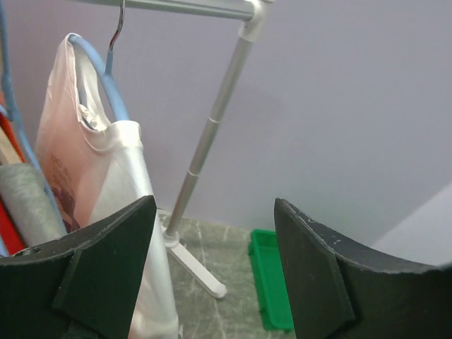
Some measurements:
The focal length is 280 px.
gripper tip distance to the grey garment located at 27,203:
11.3 cm
